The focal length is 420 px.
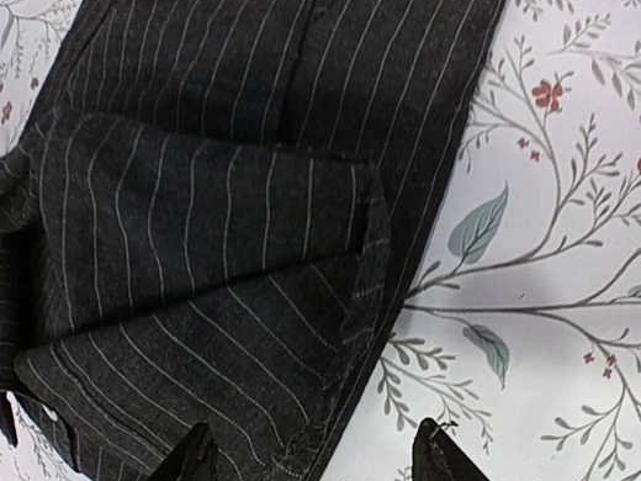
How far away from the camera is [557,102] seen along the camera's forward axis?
13.8 centimetres

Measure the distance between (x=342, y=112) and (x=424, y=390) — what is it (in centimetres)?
11.0

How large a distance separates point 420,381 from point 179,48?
16.4 centimetres

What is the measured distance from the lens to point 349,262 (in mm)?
124

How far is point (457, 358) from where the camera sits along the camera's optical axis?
0.147 metres

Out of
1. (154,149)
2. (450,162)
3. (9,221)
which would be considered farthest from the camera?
(9,221)

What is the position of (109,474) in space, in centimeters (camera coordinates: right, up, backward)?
(-10.2, -11.5, -16.6)

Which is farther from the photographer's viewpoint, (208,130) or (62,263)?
(208,130)

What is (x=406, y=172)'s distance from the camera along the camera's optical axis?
0.463 feet

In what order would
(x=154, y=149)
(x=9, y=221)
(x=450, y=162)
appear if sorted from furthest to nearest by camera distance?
(x=9, y=221) > (x=450, y=162) > (x=154, y=149)

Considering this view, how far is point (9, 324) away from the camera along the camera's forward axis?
14.1cm

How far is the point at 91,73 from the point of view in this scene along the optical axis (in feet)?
0.569

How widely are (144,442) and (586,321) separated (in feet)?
0.537

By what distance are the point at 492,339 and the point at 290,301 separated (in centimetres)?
7.8

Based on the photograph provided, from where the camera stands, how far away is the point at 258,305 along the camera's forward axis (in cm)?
12.0

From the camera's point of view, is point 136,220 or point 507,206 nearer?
point 136,220

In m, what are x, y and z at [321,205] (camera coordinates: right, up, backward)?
(0.000, 0.010, -0.116)

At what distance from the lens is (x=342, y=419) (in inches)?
5.87

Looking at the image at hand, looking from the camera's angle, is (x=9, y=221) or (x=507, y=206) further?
(x=9, y=221)

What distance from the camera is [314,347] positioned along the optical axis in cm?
12.5

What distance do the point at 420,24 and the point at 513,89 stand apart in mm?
44

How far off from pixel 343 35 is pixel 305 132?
4.2 cm

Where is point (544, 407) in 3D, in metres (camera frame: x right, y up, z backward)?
(0.084, -0.063, -0.135)
